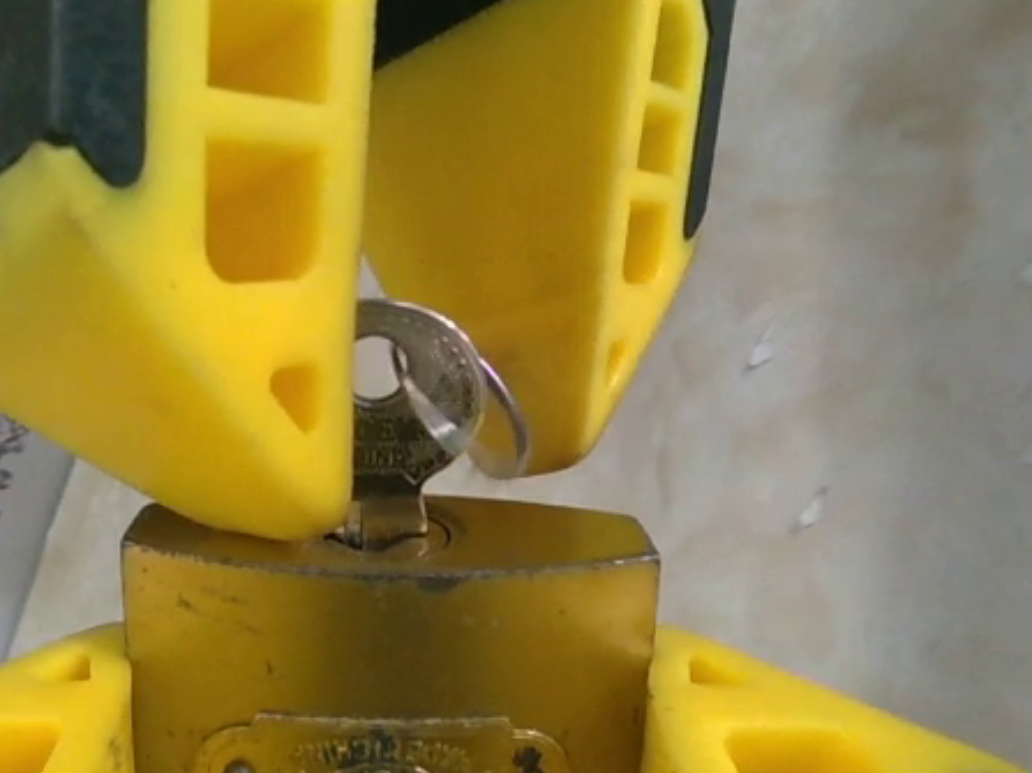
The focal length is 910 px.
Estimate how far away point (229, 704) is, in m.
0.074
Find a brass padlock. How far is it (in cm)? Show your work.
Location: (389, 709)
Endpoints: (132, 695), (645, 695)
Size in pixels = 645 - 132 = 513 px
True size ≈ 4.4 cm
Depth = focal length * true size / size in pixels = 910 * 4.4 / 513 = 7.8 cm
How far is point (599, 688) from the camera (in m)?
0.076
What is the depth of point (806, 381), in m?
0.258
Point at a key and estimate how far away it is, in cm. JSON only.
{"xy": [409, 404], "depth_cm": 8.0}
